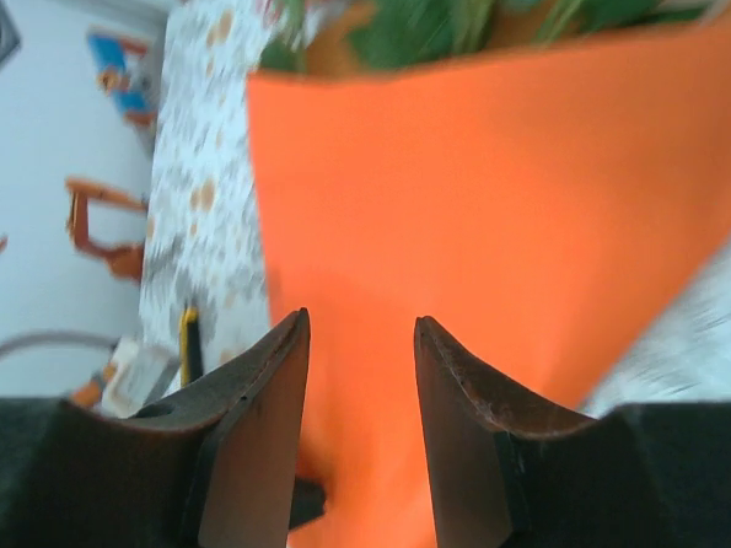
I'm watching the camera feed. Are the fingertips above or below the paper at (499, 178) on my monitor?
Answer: below
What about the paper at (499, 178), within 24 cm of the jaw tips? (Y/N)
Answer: Y
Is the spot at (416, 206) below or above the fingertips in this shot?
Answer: above
